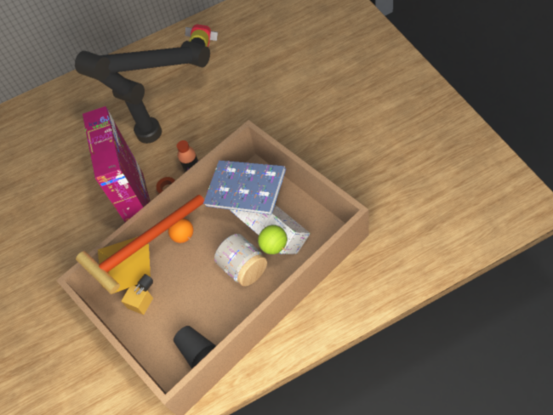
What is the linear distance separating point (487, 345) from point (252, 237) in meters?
0.97

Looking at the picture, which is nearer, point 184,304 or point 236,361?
point 236,361

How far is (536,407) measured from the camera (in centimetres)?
189.8

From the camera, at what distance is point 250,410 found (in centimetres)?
200.9

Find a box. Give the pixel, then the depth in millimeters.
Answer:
(115, 164), 1349 millimeters

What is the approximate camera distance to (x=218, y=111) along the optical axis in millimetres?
1757

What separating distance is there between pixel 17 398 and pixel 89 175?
60.7 cm

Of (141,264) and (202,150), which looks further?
(202,150)

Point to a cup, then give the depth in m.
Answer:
(192,345), 1.324 m

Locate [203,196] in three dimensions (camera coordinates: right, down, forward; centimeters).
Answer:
(-18.7, -2.9, 159.8)

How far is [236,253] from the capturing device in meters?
1.40

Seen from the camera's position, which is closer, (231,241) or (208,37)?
(231,241)

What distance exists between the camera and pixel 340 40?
1838 mm

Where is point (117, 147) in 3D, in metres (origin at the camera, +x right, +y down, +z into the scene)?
(-0.359, -0.136, 1.409)

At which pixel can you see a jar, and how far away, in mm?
(240, 259), 1395 mm

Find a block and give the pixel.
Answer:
(137, 300)

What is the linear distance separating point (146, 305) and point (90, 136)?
410mm

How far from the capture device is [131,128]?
1767 mm

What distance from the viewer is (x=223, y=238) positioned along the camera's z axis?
153.4 cm

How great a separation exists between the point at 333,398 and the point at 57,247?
99.1 centimetres

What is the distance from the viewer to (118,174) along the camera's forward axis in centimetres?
135.1
